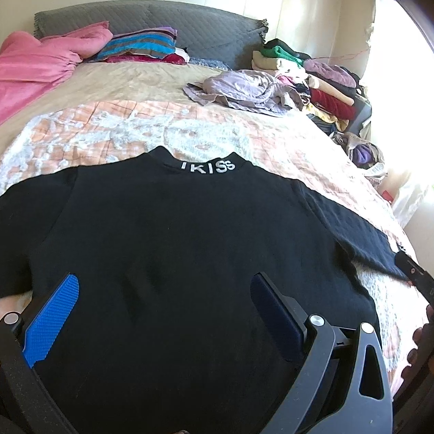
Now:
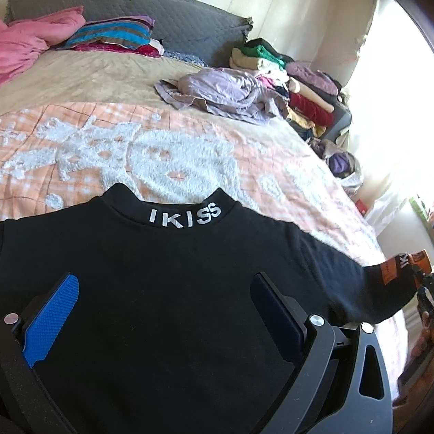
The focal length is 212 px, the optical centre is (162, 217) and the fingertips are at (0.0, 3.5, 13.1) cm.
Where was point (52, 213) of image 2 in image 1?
[113, 162]
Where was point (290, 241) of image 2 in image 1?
[295, 190]
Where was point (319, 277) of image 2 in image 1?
[324, 220]
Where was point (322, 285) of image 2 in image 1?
[327, 226]
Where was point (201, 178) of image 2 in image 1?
[220, 149]
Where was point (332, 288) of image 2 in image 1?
[338, 231]
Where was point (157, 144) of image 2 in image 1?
[187, 128]
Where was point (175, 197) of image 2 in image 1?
[200, 159]
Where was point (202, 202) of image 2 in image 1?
[220, 158]
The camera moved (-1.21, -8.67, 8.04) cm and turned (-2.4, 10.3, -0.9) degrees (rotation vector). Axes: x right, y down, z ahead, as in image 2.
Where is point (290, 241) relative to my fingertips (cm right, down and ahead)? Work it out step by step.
In image 1: (295, 190)
Lens distortion: too large to triangulate
Depth ~ 24.4 cm
Right of the camera ~ 16.9 cm
Down from the camera ~ 3.1 cm
From the fingertips = (right, down, depth) - fingertips = (16.9, 3.1, 24.4) - (0.0, 3.5, 13.1) = (16.9, -0.4, 11.3) cm
Between the fingers? no
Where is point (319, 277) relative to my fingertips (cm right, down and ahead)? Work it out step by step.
In image 1: (324, 220)
Lens distortion: too large to triangulate
Depth ~ 22.2 cm
Right of the camera ~ 21.3 cm
Down from the camera ~ 8.2 cm
From the fingertips = (right, down, depth) - fingertips = (21.3, 8.2, 22.2) - (0.0, 3.5, 13.1) = (21.3, 4.7, 9.1) cm
Between the fingers? no
